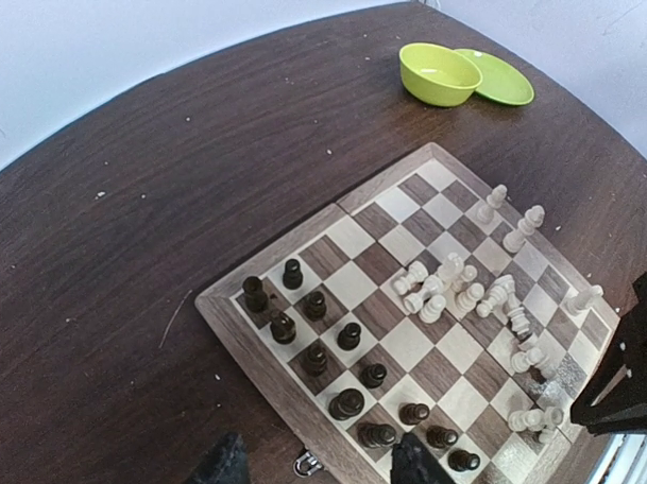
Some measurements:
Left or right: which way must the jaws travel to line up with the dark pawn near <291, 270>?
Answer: left
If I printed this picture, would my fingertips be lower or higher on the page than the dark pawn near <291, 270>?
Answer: Lower.
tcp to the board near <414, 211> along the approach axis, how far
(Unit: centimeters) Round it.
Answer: 24 cm.
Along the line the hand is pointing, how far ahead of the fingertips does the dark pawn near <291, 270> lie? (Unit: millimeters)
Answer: 158 mm.
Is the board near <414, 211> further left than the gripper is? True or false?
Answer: false
